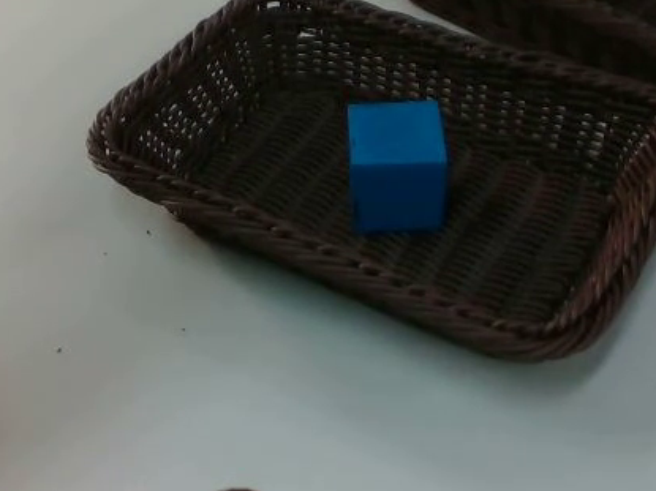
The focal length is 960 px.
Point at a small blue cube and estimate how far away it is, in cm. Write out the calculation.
Position in the image: (397, 138)
Endpoints: (395, 103), (401, 231)
Span in pixels = √((401 - 395)² + (231 - 103)²) = 128 px
True span ≈ 6.9 cm
Depth = focal length × true span / span in pixels = 960 × 6.9 / 128 = 51.8 cm
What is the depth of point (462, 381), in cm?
47.4
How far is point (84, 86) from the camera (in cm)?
65.4
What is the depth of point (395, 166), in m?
0.490
